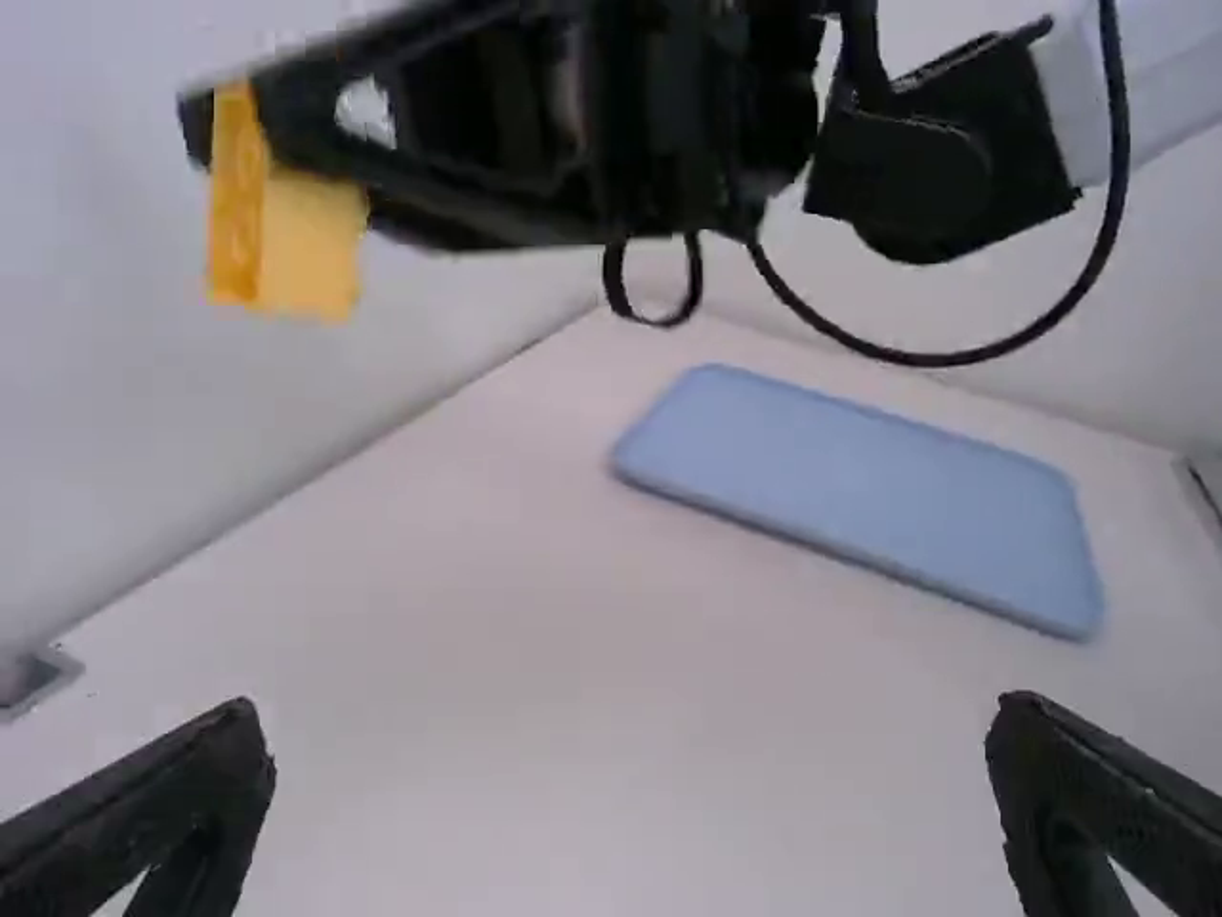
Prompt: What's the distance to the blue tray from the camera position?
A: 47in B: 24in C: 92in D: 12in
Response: B: 24in

